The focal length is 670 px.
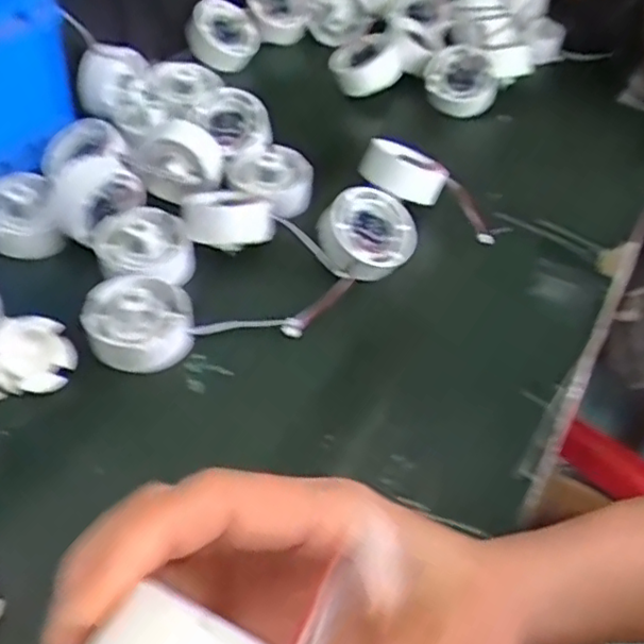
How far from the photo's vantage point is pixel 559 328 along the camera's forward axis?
462mm

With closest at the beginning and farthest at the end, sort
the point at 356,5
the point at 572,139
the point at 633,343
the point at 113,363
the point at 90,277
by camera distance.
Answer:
the point at 113,363 → the point at 90,277 → the point at 356,5 → the point at 572,139 → the point at 633,343

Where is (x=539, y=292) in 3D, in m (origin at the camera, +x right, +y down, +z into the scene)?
(0.146, -0.020, 0.453)

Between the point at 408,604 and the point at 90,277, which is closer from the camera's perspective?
the point at 408,604

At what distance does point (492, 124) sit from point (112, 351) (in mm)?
385

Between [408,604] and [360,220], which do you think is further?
[360,220]

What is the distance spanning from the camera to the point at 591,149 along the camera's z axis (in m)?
0.74

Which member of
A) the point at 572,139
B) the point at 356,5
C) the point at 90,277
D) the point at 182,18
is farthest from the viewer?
the point at 572,139

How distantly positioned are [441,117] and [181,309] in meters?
0.32

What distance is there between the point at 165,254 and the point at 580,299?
0.27m

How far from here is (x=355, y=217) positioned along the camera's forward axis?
1.385ft

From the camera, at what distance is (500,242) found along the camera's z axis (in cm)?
45.2

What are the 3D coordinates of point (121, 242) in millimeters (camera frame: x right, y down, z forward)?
(-124, -49, 416)

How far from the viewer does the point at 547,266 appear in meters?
0.46

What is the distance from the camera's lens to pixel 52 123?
472 millimetres

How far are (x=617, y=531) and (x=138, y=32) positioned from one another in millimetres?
473

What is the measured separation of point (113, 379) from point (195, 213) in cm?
11.9

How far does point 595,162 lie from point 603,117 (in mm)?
137

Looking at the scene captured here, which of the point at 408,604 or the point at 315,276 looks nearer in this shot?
the point at 408,604

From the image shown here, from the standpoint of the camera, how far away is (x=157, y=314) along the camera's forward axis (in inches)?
15.14

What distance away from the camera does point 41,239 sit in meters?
0.43

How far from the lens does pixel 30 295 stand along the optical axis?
42.1 cm

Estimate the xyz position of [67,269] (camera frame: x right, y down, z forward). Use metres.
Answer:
(-0.161, -0.033, 0.427)
